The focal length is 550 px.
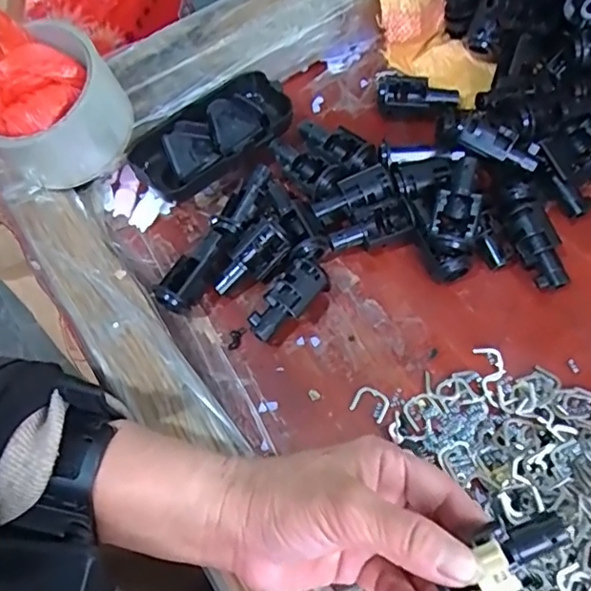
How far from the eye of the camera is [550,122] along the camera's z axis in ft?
1.168

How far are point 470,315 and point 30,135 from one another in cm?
27.2

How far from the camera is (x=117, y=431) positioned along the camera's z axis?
9.91 inches

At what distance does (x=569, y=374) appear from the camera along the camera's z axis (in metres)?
0.310

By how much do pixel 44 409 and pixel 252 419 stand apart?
4.30 inches

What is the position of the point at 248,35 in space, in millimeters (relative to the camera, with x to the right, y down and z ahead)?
(-33, -181, 386)

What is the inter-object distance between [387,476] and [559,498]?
0.098m

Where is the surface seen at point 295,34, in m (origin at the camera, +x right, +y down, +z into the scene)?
(0.000, -0.183, 0.388)

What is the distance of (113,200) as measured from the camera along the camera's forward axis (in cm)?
36.6

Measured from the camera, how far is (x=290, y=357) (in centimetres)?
32.0

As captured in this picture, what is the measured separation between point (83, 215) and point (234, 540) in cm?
22.1

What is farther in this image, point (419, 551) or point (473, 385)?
point (473, 385)

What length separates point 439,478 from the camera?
0.240m

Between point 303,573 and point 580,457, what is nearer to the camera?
point 303,573

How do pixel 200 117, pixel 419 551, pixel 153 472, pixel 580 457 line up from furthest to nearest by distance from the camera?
pixel 200 117 → pixel 580 457 → pixel 153 472 → pixel 419 551

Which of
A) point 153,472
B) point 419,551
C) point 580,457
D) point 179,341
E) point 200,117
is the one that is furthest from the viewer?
point 200,117

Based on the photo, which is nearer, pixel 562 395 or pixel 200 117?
pixel 562 395

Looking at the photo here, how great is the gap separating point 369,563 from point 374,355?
11.2 cm

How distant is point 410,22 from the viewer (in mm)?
388

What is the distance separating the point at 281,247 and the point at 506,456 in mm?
170

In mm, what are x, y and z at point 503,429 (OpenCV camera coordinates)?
(111, 71, 295)

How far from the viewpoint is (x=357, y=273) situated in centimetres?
34.3

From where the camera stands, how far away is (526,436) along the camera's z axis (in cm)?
29.2
